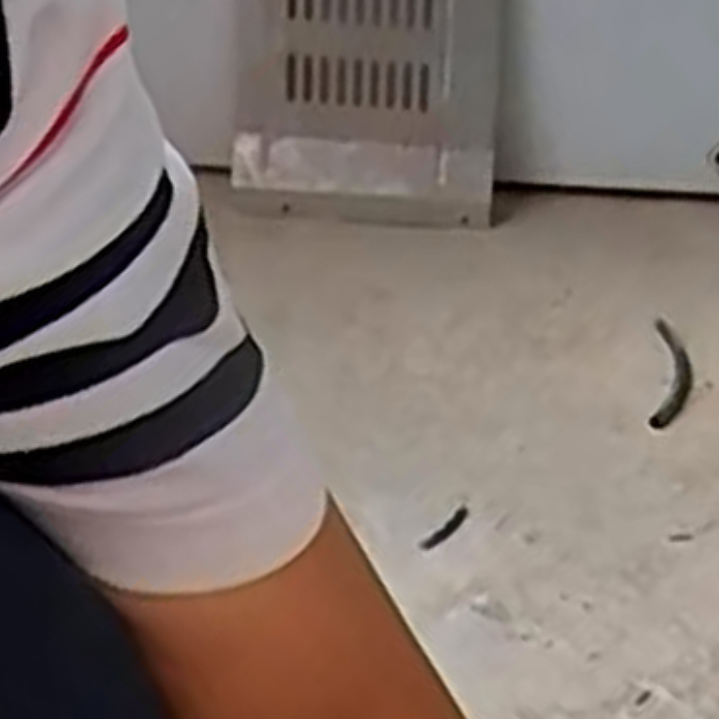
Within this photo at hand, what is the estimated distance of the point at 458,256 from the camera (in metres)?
1.289

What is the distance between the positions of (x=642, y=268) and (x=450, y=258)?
0.558ft

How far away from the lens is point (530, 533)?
2.985ft

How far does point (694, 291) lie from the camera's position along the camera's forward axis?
1.186m

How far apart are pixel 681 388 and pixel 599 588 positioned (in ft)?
0.816

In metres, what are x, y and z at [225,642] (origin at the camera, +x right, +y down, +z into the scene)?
(-0.026, 0.055, 0.284)

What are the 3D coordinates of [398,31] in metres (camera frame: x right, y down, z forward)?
(0.035, -0.284, 1.266)

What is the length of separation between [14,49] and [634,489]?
2.578ft

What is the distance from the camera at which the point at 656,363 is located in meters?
1.109

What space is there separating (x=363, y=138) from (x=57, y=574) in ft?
3.528

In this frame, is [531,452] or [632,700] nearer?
[632,700]

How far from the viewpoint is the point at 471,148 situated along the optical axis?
1.283m

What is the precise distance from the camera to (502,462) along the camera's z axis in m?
1.022

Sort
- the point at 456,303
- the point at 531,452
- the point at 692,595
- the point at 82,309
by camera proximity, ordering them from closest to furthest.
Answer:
the point at 82,309 < the point at 692,595 < the point at 531,452 < the point at 456,303

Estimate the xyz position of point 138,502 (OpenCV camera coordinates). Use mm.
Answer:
(-38, 25, 254)

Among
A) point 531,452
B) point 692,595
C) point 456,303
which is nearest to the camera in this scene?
point 692,595

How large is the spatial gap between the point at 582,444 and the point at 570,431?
0.065ft

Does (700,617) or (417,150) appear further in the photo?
(417,150)

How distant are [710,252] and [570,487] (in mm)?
378

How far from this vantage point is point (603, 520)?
92.9cm

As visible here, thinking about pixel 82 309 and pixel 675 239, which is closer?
pixel 82 309

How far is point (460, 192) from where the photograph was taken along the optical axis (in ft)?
4.252

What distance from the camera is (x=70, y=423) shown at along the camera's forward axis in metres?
0.246
